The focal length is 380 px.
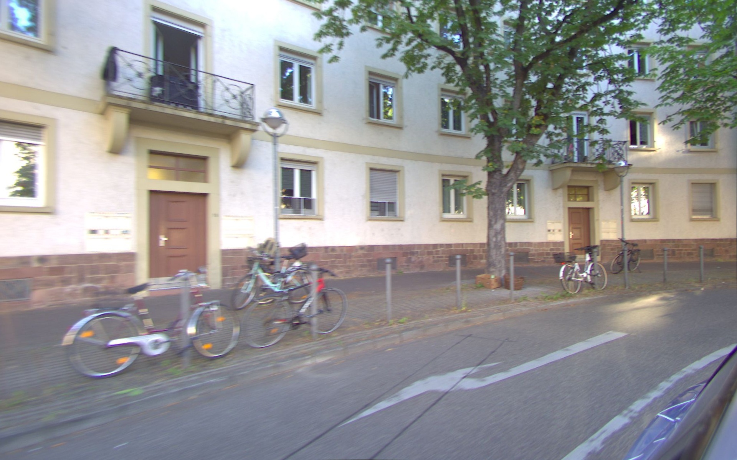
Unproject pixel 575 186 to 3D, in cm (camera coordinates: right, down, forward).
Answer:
(956, -169, 1716)

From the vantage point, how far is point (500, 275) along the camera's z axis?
9.91 metres

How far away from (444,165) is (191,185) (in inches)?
332

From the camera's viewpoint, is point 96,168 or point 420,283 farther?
point 420,283

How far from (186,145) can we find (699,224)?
2058cm

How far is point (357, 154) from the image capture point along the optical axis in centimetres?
1195

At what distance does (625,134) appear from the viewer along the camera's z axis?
53.7 ft

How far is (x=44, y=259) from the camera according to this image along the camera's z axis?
285 inches

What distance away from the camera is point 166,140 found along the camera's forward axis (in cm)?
879

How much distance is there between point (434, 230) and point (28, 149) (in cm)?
1101

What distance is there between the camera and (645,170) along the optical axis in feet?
54.1

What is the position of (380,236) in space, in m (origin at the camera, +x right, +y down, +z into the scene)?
(0.54, 0.35, 12.33)

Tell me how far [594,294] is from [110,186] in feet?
35.8

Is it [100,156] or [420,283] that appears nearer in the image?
[100,156]

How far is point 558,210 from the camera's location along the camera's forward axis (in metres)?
15.5

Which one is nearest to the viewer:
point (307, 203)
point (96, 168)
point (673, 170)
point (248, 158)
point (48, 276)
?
point (48, 276)

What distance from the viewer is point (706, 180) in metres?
17.0

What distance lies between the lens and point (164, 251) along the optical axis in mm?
8922

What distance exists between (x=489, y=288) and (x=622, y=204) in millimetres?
10700

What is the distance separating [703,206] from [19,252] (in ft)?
77.8

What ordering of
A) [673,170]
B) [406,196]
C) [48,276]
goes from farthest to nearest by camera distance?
[673,170], [406,196], [48,276]

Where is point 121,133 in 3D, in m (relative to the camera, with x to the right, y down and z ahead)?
(-4.88, -1.79, 7.66)

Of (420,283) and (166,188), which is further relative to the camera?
(420,283)
